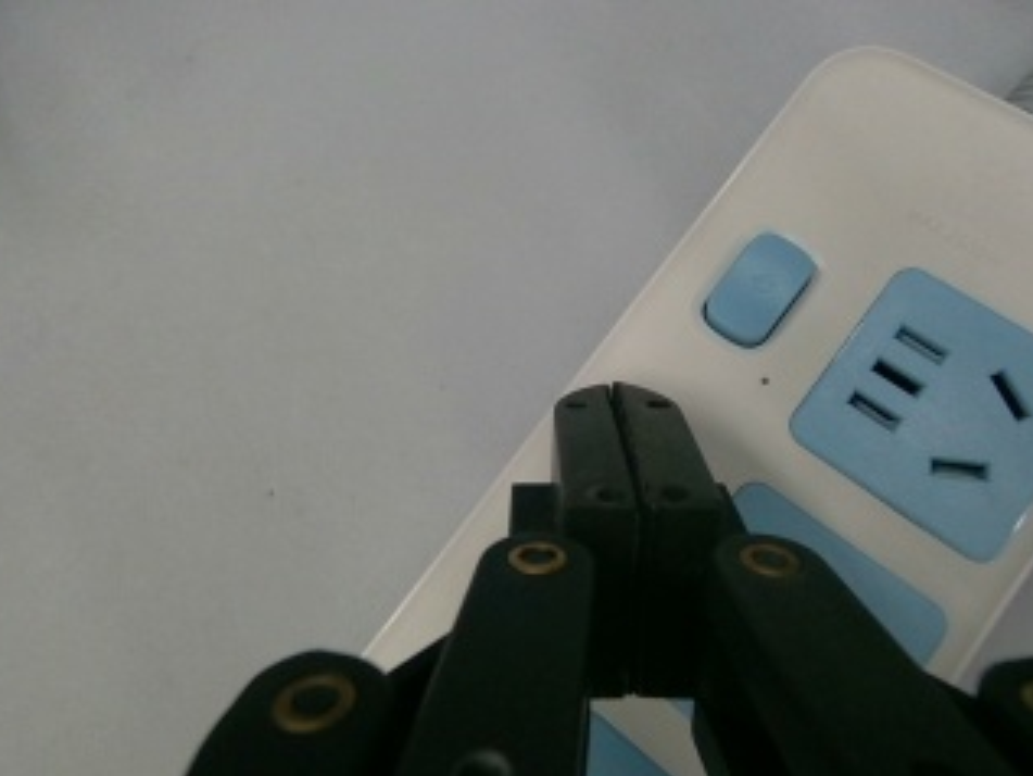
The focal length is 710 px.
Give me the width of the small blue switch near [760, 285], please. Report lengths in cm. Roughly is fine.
1 centimeter
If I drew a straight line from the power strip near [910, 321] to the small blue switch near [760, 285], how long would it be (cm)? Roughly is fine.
2 centimeters
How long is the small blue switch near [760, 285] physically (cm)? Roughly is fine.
2 centimeters
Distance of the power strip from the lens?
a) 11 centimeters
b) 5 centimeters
a)
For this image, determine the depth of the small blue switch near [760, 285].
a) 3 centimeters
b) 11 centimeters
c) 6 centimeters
b)
